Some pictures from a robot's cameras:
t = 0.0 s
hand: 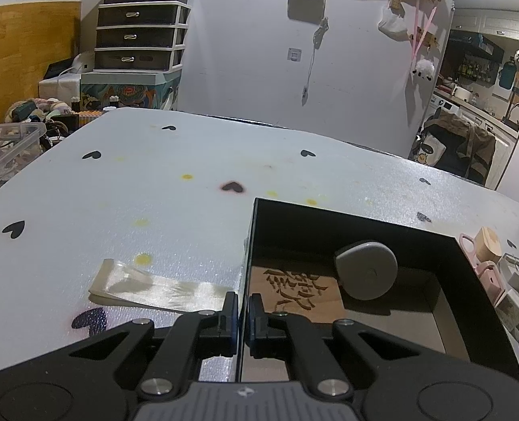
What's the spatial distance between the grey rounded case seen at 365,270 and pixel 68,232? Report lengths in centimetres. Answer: approximately 27.6 cm
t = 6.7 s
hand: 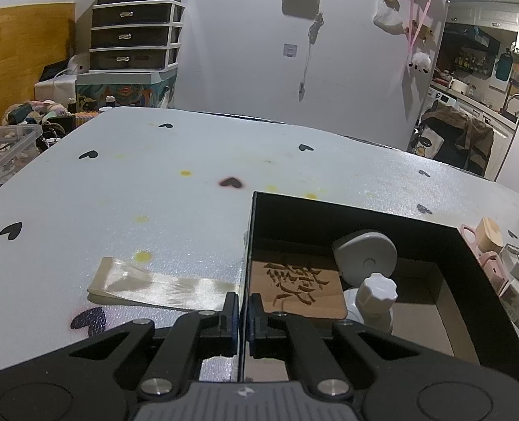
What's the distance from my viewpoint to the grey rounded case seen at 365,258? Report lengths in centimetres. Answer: approximately 22.9 cm
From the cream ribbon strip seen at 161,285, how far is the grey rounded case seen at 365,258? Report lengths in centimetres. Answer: approximately 16.3 cm
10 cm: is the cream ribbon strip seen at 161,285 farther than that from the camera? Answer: yes
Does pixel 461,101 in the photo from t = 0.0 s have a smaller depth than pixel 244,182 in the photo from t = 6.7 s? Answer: no
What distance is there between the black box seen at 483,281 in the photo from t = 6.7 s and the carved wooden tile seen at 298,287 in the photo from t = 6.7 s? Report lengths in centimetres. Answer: approximately 15.6 cm
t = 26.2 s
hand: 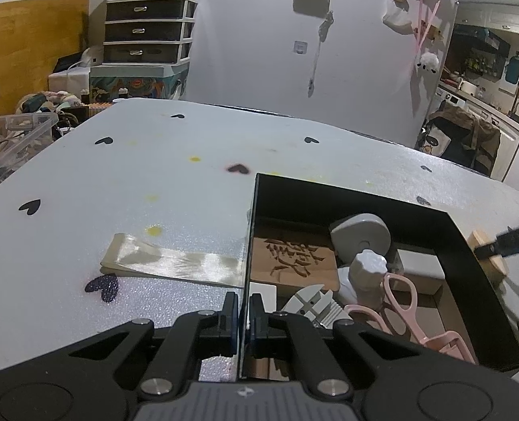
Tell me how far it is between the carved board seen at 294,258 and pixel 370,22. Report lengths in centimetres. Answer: approximately 123.6 cm
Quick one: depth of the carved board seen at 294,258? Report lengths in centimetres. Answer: approximately 23.6 cm
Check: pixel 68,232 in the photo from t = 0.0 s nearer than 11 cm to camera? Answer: no
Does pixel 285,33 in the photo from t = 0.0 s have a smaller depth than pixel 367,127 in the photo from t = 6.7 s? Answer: yes
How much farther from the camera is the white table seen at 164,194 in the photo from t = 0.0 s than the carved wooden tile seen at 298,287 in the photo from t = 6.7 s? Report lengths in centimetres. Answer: 11.7 cm
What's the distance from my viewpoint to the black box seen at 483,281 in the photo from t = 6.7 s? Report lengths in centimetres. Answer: approximately 18.8 cm
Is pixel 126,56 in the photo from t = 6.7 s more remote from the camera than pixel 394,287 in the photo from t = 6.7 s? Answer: yes
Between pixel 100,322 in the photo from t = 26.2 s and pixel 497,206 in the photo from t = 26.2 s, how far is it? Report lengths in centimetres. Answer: approximately 70.0 cm
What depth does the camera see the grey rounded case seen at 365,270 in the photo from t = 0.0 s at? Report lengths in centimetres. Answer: approximately 23.4 cm
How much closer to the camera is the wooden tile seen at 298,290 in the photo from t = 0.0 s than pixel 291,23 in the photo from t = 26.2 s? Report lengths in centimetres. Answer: 85.2 cm
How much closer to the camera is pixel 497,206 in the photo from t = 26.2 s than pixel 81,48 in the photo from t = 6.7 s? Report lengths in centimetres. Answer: 57.5 cm
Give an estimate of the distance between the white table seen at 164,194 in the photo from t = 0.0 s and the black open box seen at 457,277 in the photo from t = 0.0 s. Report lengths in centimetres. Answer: approximately 31.8 cm
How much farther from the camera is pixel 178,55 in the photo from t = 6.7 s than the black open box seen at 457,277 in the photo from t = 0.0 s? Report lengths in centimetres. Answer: 90.6 cm
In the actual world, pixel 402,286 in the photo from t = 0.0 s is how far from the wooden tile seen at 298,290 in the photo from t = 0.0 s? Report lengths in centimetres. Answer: approximately 12.3 cm
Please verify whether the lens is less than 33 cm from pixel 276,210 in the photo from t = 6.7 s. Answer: yes
